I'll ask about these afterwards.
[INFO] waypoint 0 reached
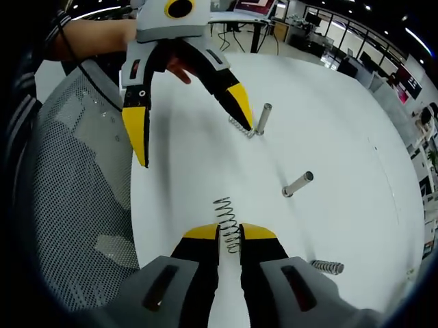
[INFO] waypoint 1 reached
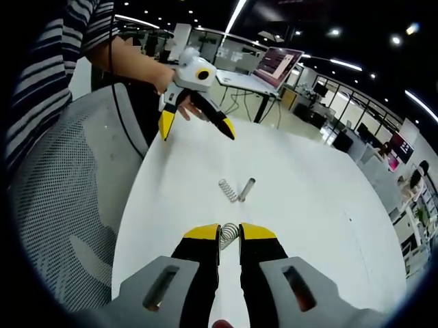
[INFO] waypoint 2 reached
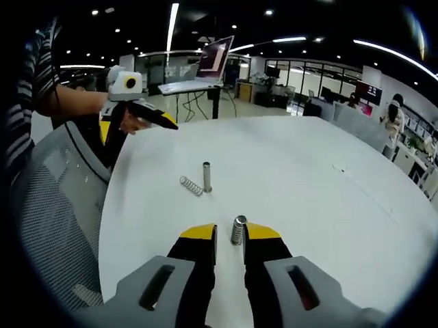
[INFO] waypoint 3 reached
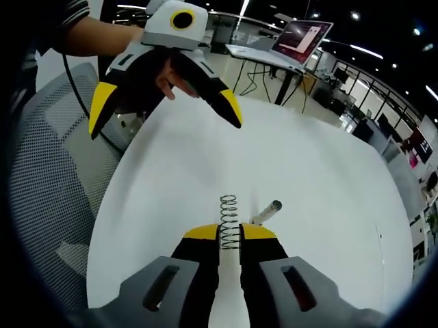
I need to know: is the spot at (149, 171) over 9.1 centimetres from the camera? yes
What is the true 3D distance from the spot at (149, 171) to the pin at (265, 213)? about 16.6 centimetres
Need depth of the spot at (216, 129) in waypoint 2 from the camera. about 53.1 centimetres
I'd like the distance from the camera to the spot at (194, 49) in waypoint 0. about 11.3 centimetres
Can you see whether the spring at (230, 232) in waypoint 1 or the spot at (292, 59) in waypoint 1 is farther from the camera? the spot at (292, 59) in waypoint 1
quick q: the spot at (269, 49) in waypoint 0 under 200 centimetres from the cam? no
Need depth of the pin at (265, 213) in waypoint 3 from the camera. about 14.5 centimetres
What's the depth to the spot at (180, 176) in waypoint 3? about 20.0 centimetres
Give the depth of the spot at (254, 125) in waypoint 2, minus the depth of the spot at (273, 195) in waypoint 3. 37.7 centimetres
